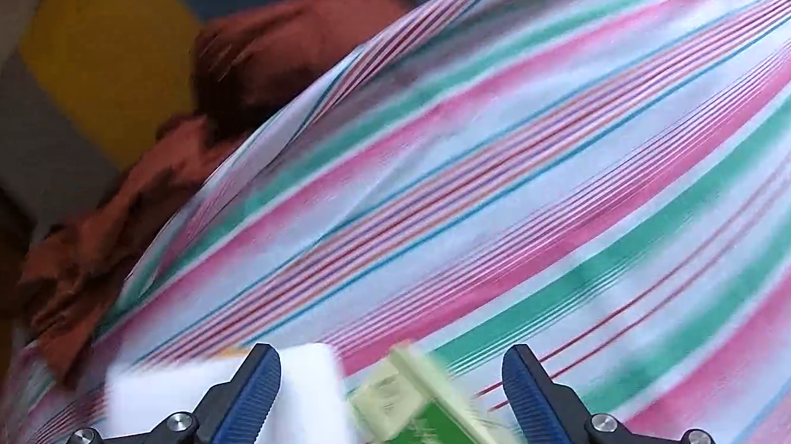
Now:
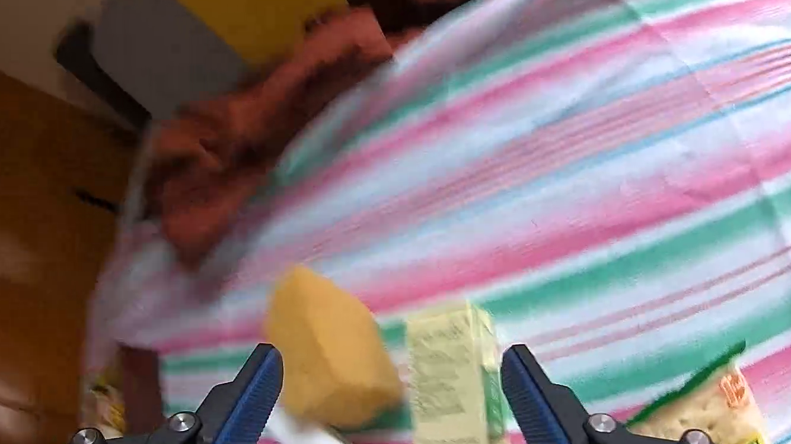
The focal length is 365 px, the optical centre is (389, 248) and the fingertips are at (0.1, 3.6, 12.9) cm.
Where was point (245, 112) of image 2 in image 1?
[90, 238]
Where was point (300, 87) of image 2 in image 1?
[125, 218]
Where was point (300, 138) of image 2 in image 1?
[131, 265]
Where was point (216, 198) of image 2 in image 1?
[75, 321]
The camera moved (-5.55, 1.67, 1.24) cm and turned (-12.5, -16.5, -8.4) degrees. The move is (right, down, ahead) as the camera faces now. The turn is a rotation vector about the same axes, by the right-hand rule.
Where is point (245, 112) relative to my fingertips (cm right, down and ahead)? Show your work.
In image 1: (90, 238)
Lens distortion: too large to triangulate
Estimated depth ≈ 29.2 cm
Right of the camera ≈ -12.9 cm
Down from the camera ≈ -12.2 cm
From the fingertips = (right, down, depth) - fingertips = (-12.9, -12.2, 29.2) - (0.1, 3.6, 12.9) = (-13.0, -15.8, 16.3) cm
Is that point where the fingertips would close? no
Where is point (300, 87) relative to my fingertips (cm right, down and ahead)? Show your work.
In image 1: (125, 218)
Lens distortion: too large to triangulate
Estimated depth ≈ 24.2 cm
Right of the camera ≈ -6.5 cm
Down from the camera ≈ -11.7 cm
From the fingertips = (right, down, depth) - fingertips = (-6.5, -11.7, 24.2) - (0.1, 3.6, 12.9) = (-6.6, -15.3, 11.3) cm
Is that point where the fingertips would close? no
